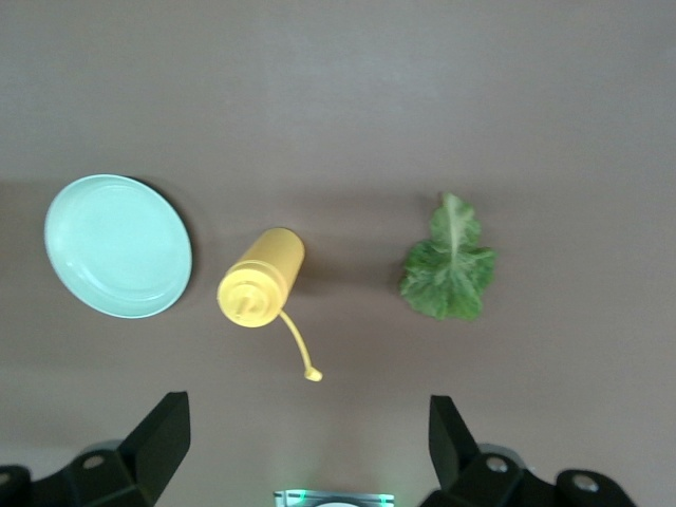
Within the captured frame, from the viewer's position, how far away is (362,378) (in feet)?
1.962

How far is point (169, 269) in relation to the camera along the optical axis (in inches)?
21.98

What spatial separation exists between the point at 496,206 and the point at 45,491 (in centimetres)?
50.2

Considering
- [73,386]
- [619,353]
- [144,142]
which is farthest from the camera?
[73,386]

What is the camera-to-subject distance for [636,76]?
45.1 centimetres

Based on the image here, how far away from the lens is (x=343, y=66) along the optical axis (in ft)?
1.549

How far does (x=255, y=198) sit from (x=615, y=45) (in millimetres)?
448

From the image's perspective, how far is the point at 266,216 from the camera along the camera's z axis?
535 mm

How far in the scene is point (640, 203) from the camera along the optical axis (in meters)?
0.492

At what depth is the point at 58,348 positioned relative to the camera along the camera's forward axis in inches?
24.64

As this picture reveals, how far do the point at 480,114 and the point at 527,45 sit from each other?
0.281 feet

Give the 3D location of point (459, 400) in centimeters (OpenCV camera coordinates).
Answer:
(17.5, 21.3, 59.7)

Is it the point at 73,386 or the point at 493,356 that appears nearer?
the point at 493,356

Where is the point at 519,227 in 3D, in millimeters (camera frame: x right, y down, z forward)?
(225, -35, 514)

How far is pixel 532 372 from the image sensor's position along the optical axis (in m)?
0.573

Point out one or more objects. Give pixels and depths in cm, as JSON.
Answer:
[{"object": "yellow bottle", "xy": [261, 279], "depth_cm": 38.6}, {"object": "lettuce leaf", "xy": [449, 263], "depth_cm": 51.7}]

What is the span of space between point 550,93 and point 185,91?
0.431 meters

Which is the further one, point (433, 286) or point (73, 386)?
point (73, 386)
